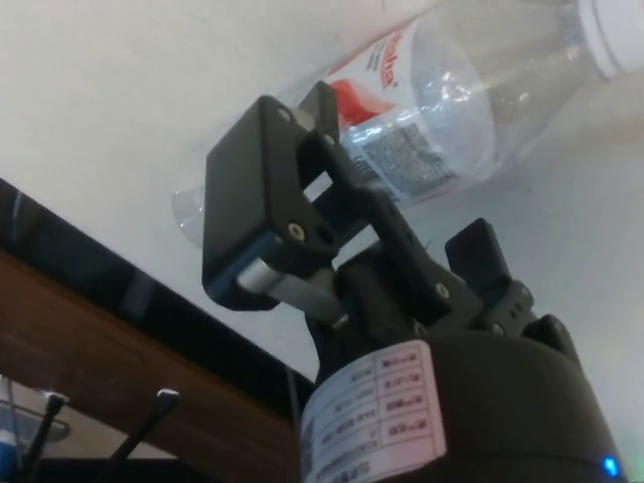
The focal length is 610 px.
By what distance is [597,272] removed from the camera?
0.371 metres

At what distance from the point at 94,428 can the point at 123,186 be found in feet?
3.077

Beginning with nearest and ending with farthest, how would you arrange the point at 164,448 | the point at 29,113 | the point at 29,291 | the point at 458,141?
the point at 458,141 → the point at 29,113 → the point at 29,291 → the point at 164,448

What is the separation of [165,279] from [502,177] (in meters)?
0.286

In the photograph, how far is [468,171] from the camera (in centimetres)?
23.7

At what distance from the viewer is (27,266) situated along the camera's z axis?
0.623m

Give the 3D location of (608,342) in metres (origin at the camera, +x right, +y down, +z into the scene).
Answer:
(0.199, 0.063, 0.431)

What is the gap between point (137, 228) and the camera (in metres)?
0.439

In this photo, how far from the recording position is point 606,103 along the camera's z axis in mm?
272

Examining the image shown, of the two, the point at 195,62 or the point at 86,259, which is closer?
the point at 195,62

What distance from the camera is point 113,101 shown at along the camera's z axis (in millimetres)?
334

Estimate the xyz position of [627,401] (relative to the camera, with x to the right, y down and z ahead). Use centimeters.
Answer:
(23.2, 11.5, 47.2)

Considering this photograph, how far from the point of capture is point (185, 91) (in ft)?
1.040

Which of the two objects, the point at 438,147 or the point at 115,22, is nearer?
the point at 438,147

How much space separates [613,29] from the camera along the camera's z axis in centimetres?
19.7

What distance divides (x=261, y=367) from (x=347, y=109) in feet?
1.928

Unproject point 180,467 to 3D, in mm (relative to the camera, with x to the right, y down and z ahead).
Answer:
(-293, 441, 1263)

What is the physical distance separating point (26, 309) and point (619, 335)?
604 millimetres

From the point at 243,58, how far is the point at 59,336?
22.38 inches

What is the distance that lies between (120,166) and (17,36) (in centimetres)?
9.5

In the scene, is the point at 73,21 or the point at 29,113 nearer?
the point at 73,21

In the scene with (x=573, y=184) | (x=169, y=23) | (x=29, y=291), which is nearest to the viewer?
(x=169, y=23)

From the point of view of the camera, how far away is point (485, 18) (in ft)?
0.767
